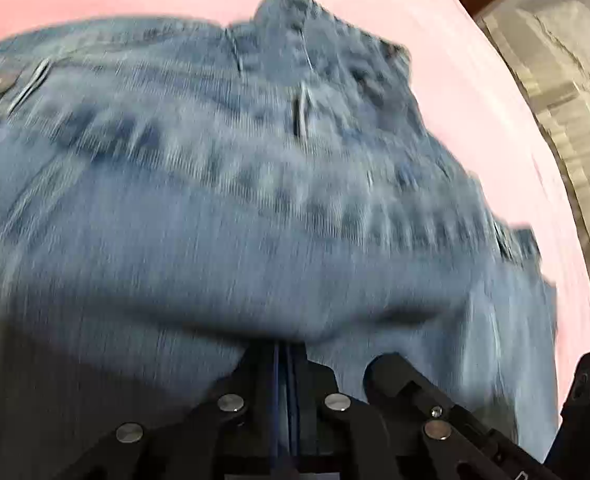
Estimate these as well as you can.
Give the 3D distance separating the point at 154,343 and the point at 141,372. 0.5 in
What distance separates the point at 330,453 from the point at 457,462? 1.2 in
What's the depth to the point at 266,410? 2.9 in
